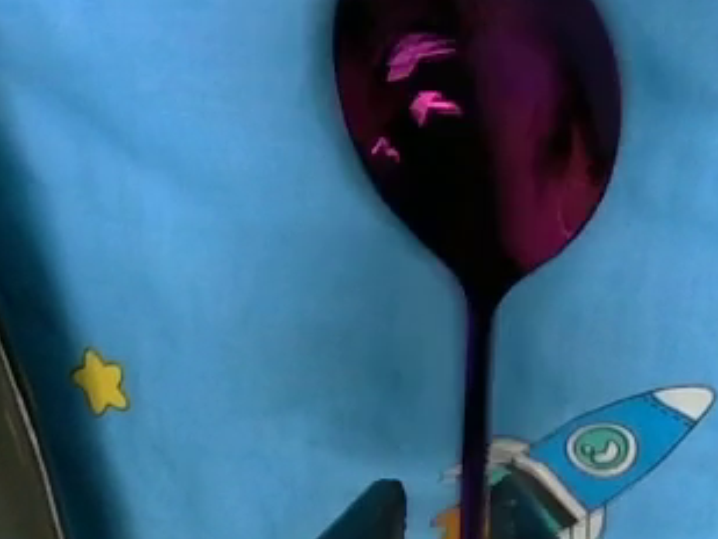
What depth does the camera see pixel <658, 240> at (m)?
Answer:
Pixel <658, 240> sits about 0.131 meters away.
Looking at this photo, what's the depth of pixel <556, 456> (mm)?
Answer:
Looks like 148 millimeters.
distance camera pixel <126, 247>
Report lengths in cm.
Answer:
The camera is 15.8 centimeters from pixel <126, 247>.
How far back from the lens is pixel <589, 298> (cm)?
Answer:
I'd say 13.7 centimeters.
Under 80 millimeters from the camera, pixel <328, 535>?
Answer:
No.
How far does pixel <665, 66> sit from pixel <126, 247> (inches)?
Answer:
It comes to 3.5 inches.
